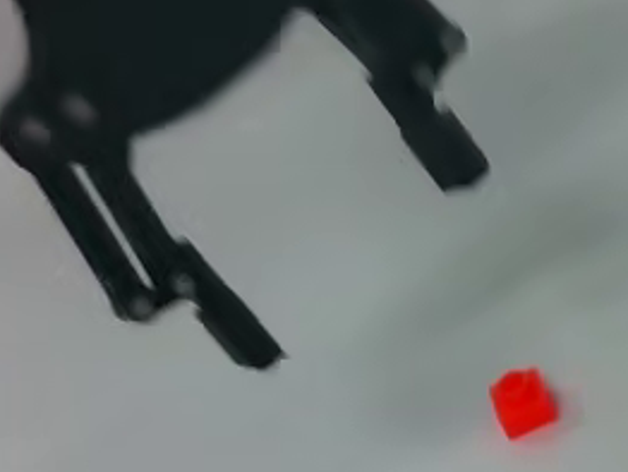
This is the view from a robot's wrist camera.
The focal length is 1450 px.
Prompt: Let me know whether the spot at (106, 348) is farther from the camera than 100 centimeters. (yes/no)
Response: no

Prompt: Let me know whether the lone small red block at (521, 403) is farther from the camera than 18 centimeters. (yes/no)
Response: yes

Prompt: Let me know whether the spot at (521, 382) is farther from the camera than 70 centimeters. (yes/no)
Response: no

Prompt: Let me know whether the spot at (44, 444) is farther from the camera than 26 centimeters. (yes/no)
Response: yes

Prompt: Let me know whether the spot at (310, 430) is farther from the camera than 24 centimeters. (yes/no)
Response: yes

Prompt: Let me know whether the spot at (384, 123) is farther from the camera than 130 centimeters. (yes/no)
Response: no

